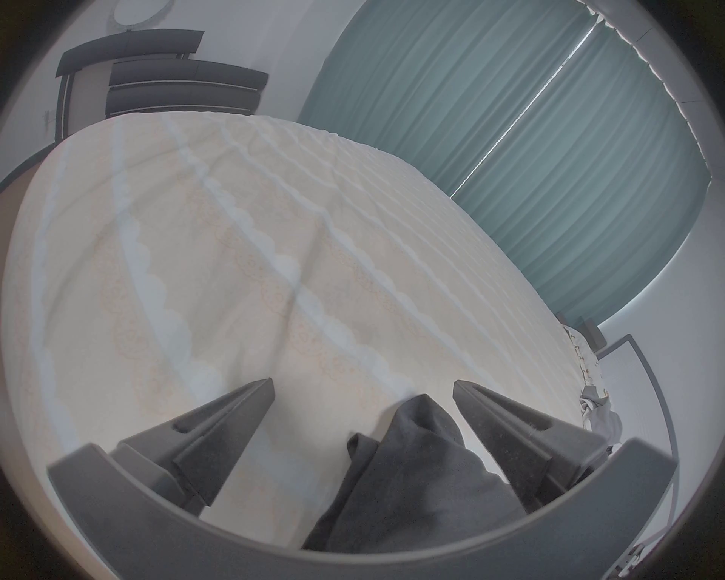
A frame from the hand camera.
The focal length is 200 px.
[INFO] Euclidean distance the point at (353, 456) to the point at (384, 403) (inches): 1.5
[INFO] the point at (266, 378) distance to camera (inches): 3.2
[INFO] spatial distance the point at (266, 378) to the point at (443, 358) (inches): 5.3
